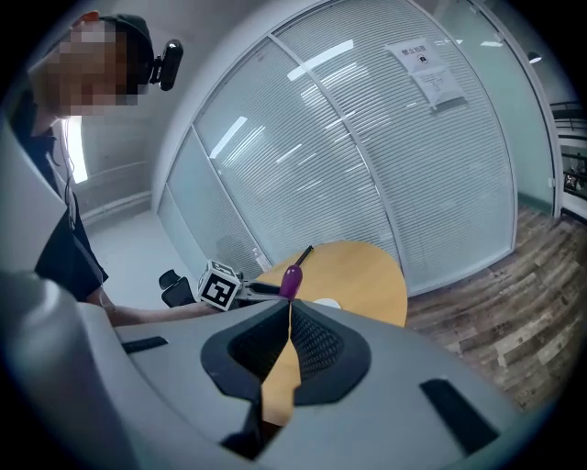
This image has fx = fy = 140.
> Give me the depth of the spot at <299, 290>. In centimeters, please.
about 62.7 cm
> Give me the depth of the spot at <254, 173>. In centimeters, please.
about 101.2 cm
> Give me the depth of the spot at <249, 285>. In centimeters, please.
about 32.6 cm
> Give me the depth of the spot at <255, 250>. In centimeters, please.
about 93.9 cm
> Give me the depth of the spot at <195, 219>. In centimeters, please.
about 155.2 cm
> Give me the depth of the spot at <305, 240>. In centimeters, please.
about 107.9 cm
